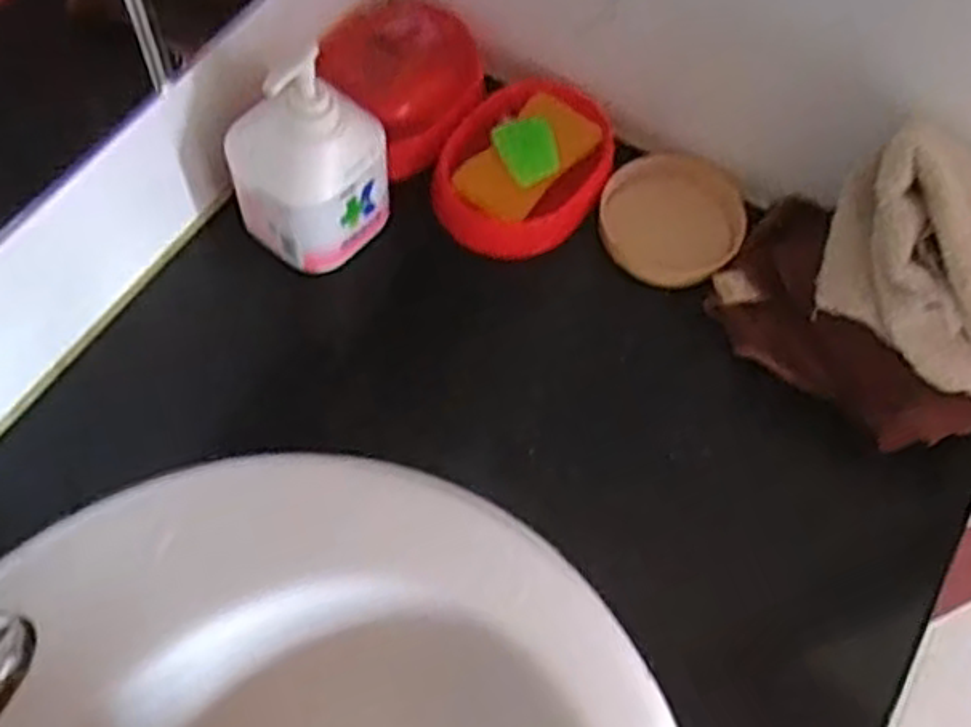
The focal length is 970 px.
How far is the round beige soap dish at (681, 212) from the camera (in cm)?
65.7
